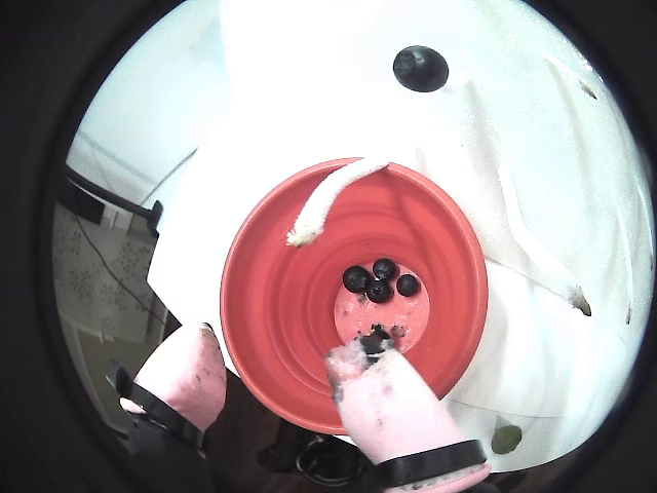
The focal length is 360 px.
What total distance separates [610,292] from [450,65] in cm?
11.1

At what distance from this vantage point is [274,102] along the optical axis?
0.525ft

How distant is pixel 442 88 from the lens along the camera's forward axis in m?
0.15

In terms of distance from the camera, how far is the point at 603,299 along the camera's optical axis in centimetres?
13.8

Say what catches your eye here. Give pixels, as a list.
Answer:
- cup (276, 276)

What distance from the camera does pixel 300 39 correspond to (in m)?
0.16

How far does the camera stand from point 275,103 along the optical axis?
160 mm

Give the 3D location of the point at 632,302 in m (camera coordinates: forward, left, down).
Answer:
(0.137, -0.130, 0.013)

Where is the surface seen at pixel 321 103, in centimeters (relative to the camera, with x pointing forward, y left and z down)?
(15.7, -1.0, -7.3)

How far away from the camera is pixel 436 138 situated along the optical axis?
147mm

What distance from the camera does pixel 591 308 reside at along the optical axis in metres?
0.14

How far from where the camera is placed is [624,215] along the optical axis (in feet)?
0.46

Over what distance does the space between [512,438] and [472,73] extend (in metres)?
0.14
